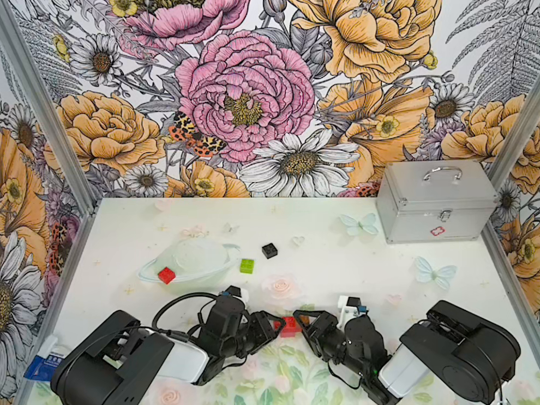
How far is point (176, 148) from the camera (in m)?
1.132
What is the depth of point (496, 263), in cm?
113.5
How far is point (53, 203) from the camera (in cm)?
109.0
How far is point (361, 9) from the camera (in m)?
0.864
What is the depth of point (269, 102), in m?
1.028
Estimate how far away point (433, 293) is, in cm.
104.1
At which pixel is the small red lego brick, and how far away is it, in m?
(166, 274), 1.066 m
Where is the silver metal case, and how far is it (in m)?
(435, 201), 1.053 m
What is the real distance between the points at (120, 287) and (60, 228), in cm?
25.0
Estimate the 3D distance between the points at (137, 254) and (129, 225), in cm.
11.9
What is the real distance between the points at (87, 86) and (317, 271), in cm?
72.3
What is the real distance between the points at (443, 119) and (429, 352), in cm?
72.9
